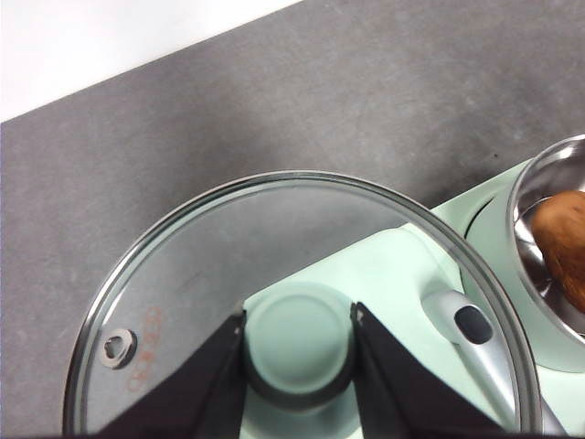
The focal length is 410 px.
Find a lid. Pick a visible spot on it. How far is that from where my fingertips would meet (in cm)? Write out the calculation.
Where the fingertips would meet: pixel (302, 319), depth ≈ 12.3 cm
Lid: pixel (330, 238), depth ≈ 34.7 cm
Forward = object depth - fingertip depth = 34.7 - 12.3 = 22.4 cm
Right of the fingertips ≈ 2.5 cm
Down from the fingertips ≈ -1.4 cm
Distance = sqrt(forward^2 + right^2 + down^2) = sqrt(22.4^2 + 2.5^2 + (-1.4)^2) = 22.6 cm
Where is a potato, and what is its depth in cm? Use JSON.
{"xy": [559, 217], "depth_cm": 28.4}
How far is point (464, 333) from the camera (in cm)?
25.6
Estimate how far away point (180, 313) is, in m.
0.175
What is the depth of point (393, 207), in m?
0.160
